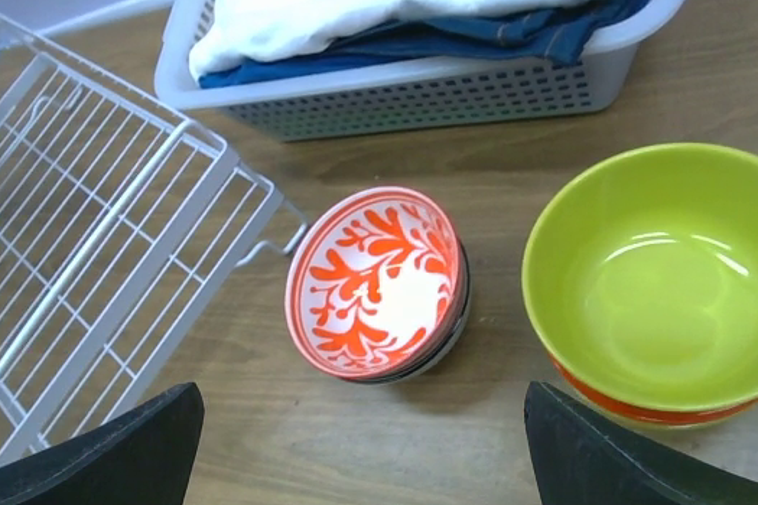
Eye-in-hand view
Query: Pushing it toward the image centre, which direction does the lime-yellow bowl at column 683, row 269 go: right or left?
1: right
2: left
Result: 2
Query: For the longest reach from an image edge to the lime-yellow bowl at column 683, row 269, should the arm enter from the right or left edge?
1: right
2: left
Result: 2
